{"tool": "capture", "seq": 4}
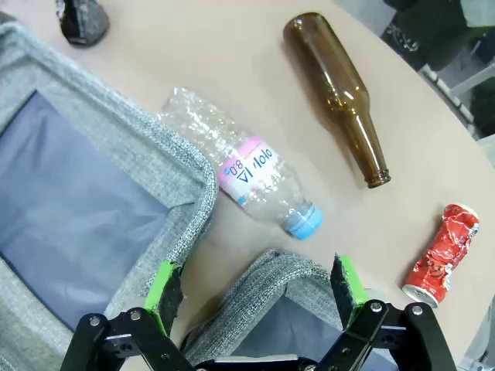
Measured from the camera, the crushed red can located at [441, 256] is 26.1 cm away.
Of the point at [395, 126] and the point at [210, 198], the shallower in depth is the point at [210, 198].
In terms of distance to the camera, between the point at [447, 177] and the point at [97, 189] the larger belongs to the point at [447, 177].
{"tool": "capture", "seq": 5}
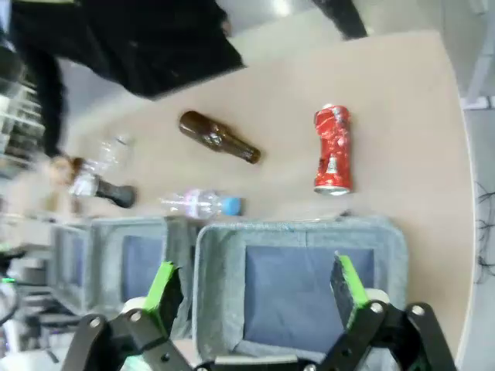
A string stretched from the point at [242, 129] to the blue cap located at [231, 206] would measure 15.3 cm.
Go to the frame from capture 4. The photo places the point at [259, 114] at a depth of 28.1 cm.
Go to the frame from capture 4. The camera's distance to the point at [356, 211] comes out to 28.4 cm.
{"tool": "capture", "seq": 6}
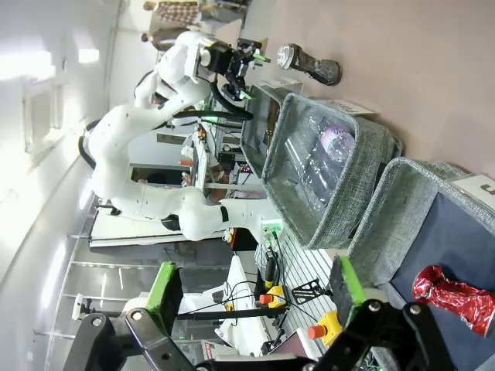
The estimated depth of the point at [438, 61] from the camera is 30.2 cm.
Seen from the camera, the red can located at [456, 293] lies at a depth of 23.1 cm.
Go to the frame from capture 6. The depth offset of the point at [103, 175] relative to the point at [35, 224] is -180.7 cm.
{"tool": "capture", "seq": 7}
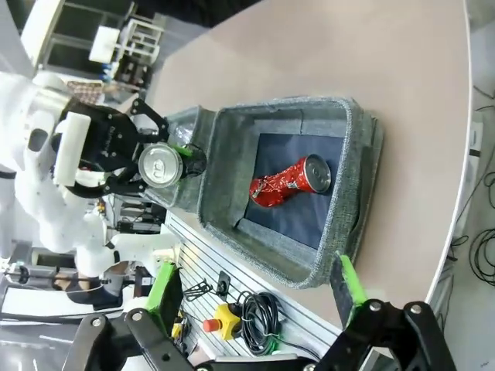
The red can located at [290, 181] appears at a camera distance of 37.7 cm.
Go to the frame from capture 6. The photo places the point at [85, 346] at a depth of 7.4 cm.
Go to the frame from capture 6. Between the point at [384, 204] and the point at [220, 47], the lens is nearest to the point at [384, 204].
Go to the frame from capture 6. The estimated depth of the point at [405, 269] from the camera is 35.6 cm.
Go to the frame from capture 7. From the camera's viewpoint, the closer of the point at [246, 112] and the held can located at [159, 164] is the held can located at [159, 164].
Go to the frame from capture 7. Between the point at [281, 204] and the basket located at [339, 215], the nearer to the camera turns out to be the basket located at [339, 215].
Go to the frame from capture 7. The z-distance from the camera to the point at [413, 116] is 29.0 cm.
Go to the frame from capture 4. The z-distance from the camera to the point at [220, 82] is 27.9 cm.
